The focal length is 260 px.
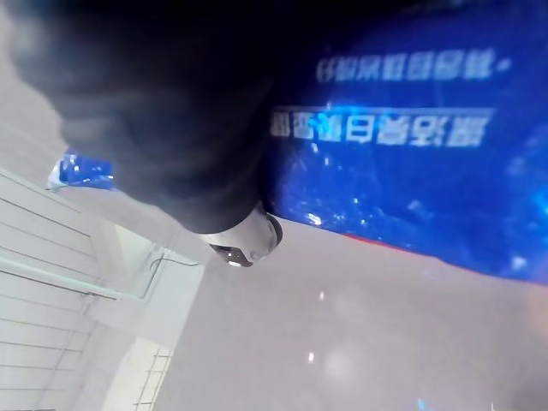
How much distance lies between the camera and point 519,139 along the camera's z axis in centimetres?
6.3

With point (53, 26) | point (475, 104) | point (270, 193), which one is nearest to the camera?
point (53, 26)

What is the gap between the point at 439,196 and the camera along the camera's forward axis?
2.85 inches

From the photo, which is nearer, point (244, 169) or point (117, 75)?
point (117, 75)

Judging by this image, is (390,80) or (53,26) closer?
(53,26)

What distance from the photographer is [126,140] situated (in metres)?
0.064

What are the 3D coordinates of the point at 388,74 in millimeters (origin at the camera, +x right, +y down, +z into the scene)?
(31, -35, 65)

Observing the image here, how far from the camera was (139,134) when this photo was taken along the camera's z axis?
0.063 metres

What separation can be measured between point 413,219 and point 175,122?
6.7 cm

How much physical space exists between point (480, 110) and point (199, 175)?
3.08 inches

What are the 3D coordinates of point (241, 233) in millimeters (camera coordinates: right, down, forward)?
(-10, 7, 99)

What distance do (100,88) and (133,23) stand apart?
0.053 feet

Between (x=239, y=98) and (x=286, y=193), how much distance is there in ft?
0.126

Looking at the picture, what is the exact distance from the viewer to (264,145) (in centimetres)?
8.2

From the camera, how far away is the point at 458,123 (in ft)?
0.246

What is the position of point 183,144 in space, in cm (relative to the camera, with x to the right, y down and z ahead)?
(-2.0, -1.7, 6.4)

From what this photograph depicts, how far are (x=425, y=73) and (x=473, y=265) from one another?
0.172ft

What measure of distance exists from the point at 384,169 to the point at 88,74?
0.078 m

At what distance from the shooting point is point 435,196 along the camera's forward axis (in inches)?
2.85

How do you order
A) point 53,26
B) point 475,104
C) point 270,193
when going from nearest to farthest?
point 53,26 < point 475,104 < point 270,193

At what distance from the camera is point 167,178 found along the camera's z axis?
0.072 meters

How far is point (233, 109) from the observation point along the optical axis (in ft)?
0.214

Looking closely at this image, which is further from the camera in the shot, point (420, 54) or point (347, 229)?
point (347, 229)
